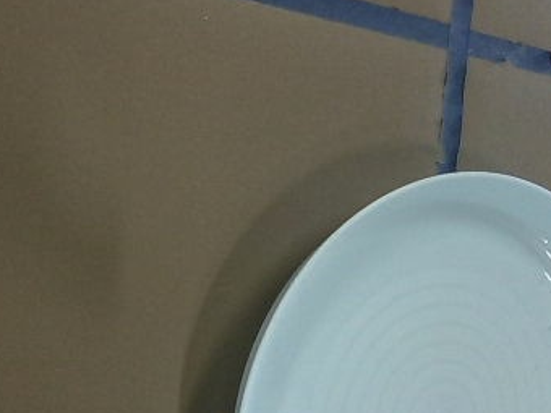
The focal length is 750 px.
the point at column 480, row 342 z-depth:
29.1 cm
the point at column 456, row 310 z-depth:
28.6 cm
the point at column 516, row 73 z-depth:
30.2 cm
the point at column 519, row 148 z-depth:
30.3 cm
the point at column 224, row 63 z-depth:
24.5 cm
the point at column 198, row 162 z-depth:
24.1 cm
